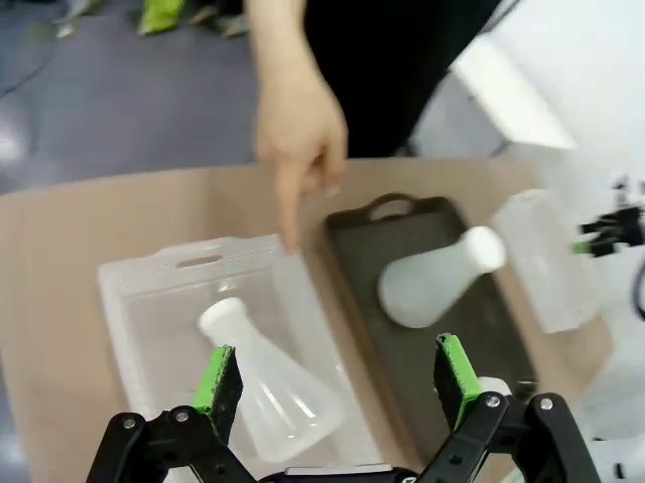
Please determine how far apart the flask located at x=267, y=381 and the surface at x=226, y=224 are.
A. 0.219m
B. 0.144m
A.
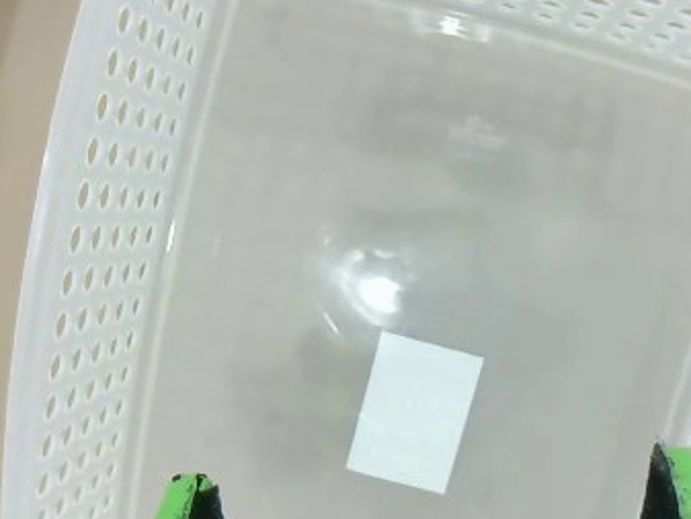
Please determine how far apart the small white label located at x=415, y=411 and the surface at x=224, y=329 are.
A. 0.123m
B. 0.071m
B.
